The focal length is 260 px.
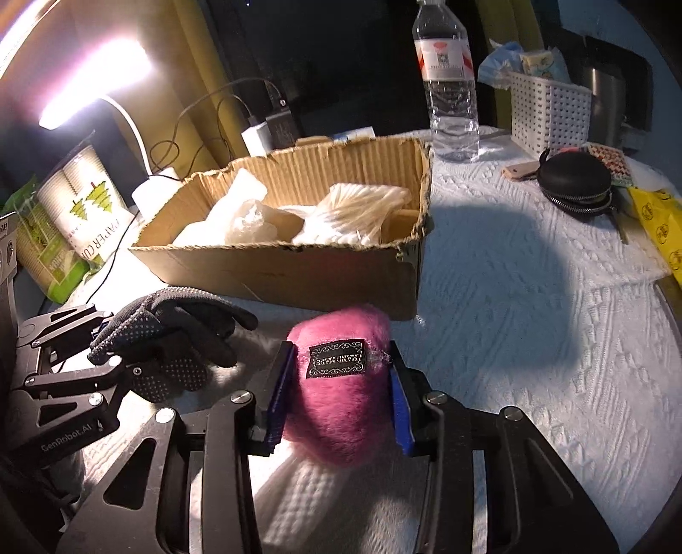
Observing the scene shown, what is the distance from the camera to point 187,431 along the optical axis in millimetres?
63

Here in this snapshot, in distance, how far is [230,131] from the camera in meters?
0.484

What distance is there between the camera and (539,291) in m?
0.135

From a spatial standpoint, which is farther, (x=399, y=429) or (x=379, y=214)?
(x=379, y=214)

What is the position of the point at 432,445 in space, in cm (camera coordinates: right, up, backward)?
(2.8, -5.0, -6.3)

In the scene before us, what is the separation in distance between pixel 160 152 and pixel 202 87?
0.544ft

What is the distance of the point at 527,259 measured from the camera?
0.154 metres

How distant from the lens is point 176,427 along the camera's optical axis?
6.0cm

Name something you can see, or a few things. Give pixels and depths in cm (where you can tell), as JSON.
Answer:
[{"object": "box", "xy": [299, 273], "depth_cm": 13.4}, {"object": "water bottle", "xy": [448, 85]}, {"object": "white basket", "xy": [550, 115]}, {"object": "pink fluffy pouch", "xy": [341, 384], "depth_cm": 8.8}, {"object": "white folded towel", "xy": [300, 497], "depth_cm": 9.5}, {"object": "black round case", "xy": [576, 183]}]

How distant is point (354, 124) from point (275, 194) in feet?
1.713

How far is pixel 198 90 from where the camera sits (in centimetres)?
39.2

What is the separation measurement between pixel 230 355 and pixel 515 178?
0.304m

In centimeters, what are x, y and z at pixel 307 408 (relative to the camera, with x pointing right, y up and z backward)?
(-1.1, -4.8, -8.7)

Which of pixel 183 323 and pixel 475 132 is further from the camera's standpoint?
pixel 475 132

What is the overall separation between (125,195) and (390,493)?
0.767 m

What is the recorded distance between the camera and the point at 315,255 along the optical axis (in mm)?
116

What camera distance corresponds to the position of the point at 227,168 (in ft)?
0.808

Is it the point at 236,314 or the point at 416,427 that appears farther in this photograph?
the point at 236,314
